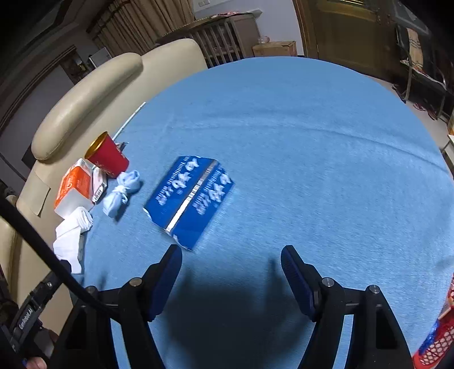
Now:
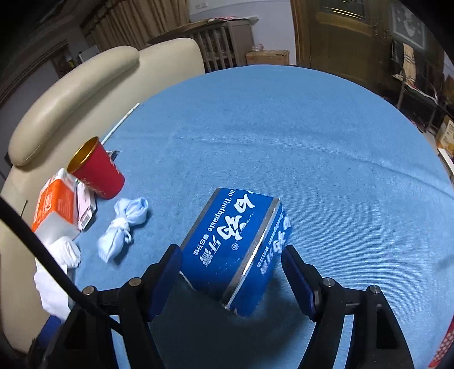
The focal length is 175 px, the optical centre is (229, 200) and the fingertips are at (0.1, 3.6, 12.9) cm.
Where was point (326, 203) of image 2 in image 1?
[267, 165]
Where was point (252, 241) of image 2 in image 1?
[192, 189]
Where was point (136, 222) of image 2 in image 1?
[131, 188]
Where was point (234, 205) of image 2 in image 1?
[185, 166]
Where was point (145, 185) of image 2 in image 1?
[142, 165]
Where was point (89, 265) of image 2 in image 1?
[97, 228]
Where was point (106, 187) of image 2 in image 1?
[114, 168]
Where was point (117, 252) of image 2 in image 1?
[116, 209]
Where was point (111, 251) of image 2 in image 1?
[111, 207]
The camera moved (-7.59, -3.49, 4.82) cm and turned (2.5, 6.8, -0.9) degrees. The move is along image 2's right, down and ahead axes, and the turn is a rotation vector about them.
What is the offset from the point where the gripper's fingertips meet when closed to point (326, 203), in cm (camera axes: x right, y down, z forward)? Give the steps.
Match in image 1: (267, 165)
Lens distortion: too large to triangulate
Depth by eye ≈ 16.0 cm
Right of the camera ≈ 9.9 cm
Down from the camera ≈ 0.4 cm
From the fingertips = (right, down, depth) − fingertips = (9.9, 0.4, 16.0) − (0.1, 3.6, 12.9) = (9.8, -3.2, 3.1) cm
Would the fingertips close on that exact spot? no
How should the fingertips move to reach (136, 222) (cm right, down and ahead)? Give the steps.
Match in image 1: (131, 188)
Lens distortion: too large to triangulate
Depth by eye ≈ 17.2 cm
Right of the camera ≈ -10.3 cm
Down from the camera ≈ 2.5 cm
From the fingertips = (right, down, depth) − fingertips = (-10.3, 2.5, 17.2) − (0.1, 3.6, 12.9) = (-10.4, -1.1, 4.3) cm
Would the fingertips close on that exact spot? no
